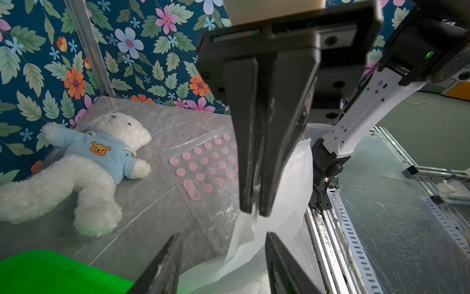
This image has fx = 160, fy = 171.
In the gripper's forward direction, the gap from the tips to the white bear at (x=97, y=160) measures 9.8 inches.
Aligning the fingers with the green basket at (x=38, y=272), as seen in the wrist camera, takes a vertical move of 7.0 inches down.
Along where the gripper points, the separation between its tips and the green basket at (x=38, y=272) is 3.1 inches.
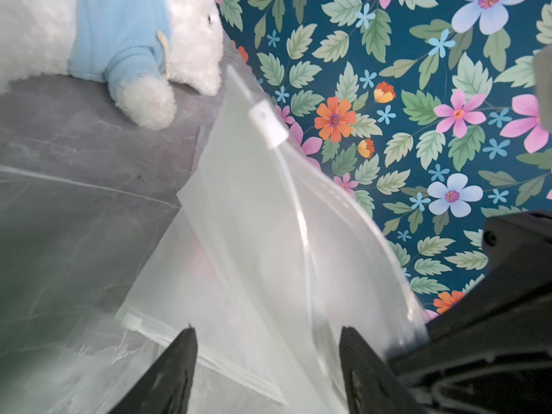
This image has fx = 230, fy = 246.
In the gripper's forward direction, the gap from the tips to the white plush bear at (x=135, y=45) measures 7.2 inches.
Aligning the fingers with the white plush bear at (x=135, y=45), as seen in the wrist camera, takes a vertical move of 4.6 inches up.
